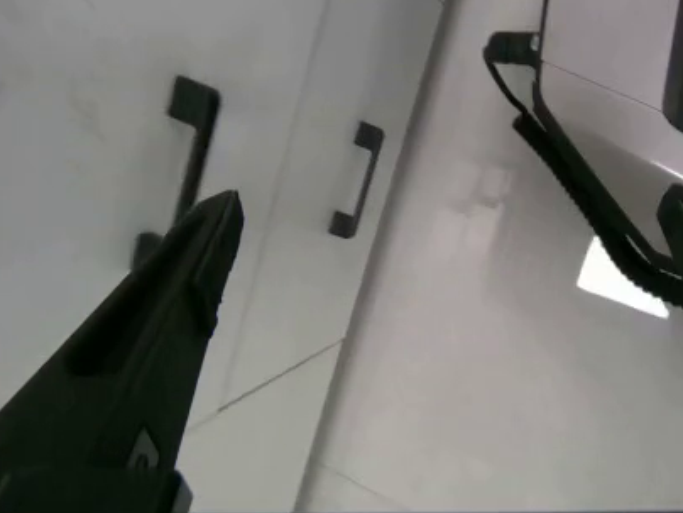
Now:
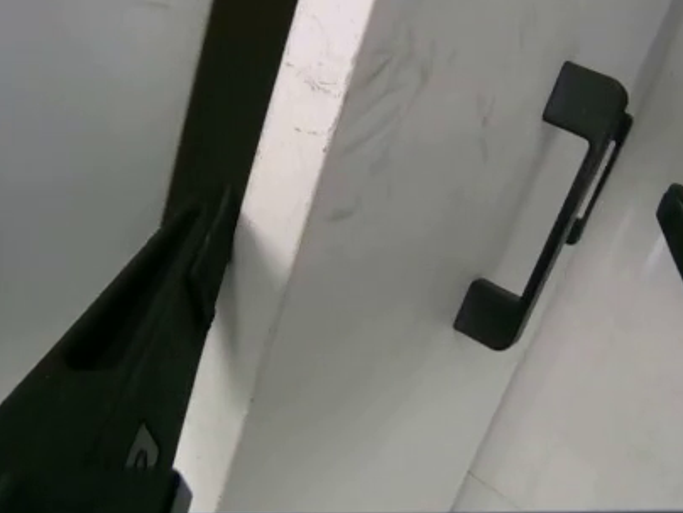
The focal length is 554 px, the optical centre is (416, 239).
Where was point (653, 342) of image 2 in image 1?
[455, 320]
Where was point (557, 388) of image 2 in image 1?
[385, 374]
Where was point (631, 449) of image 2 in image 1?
[452, 415]
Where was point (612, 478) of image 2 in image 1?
[442, 444]
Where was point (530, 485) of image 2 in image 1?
[376, 465]
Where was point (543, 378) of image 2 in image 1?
[373, 367]
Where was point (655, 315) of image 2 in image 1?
[453, 297]
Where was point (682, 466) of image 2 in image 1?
[493, 422]
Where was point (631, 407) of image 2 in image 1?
[447, 379]
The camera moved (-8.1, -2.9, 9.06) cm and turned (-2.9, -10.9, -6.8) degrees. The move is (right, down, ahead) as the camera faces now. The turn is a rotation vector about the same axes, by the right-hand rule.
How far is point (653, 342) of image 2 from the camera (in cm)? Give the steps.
Same point in image 1: (455, 320)
Lens distortion: small
Corrected for the turn = (455, 320) rotated by (2.9, 10.9, 6.8) degrees = (554, 304)
Shift in x = 554 - 653 = -99 px
Pixels from centre = 554 - 416 = 138 px
Depth = (focal length * move right - pixels from centre * move ahead) / shift = (554 * (-8.1) - 138 * 9.06) / (-99) = (-4487.4 - 1250.28) / (-99) = -5737.68 / (-99) = 58.0 cm
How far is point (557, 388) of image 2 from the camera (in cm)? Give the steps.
Same point in image 1: (385, 374)
Lens distortion: small
Corrected for the turn = (385, 374) rotated by (2.9, 10.9, 6.8) degrees = (476, 347)
Shift in x = 476 - 557 = -81 px
Pixels from centre = 476 - 416 = 60 px
Depth = (focal length * move right - pixels from centre * move ahead) / shift = (554 * (-8.1) - 60 * 9.06) / (-81) = (-4487.4 - 543.6) / (-81) = -5031 / (-81) = 62.1 cm
